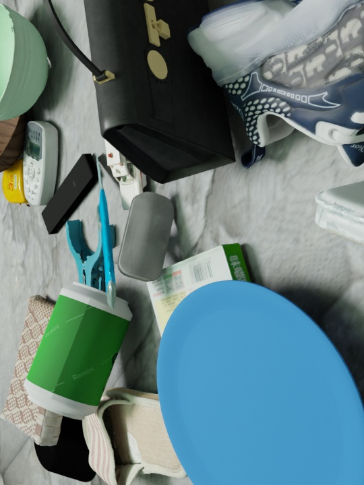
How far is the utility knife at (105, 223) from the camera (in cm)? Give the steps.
Opposite edges: (99, 162), (111, 308)
True size across the view ~ 15.8 cm
Size in the image = sqrt((111 - 99)**2 + (308 - 162)**2) = 146 px
Focal length ~ 620 px
Depth = focal length * true size / size in the image = 620 * 15.8 / 146 = 67.1 cm
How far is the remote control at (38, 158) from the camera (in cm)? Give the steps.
Opposite edges: (42, 120), (38, 205)
True size across the view ~ 11.5 cm
Size in the image = sqrt((42 - 38)**2 + (205 - 120)**2) = 85 px
Depth = focal length * true size / size in the image = 620 * 11.5 / 85 = 83.9 cm
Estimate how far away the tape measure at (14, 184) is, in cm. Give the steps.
Opposite edges: (18, 159), (23, 203)
True size across the view ~ 6.5 cm
Size in the image = sqrt((23 - 18)**2 + (203 - 159)**2) = 44 px
Depth = focal length * true size / size in the image = 620 * 6.5 / 44 = 91.6 cm
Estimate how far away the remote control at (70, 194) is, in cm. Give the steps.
Opposite edges: (95, 159), (46, 227)
True size across the view ~ 10.8 cm
Size in the image = sqrt((95 - 46)**2 + (227 - 159)**2) = 84 px
Depth = focal length * true size / size in the image = 620 * 10.8 / 84 = 79.7 cm
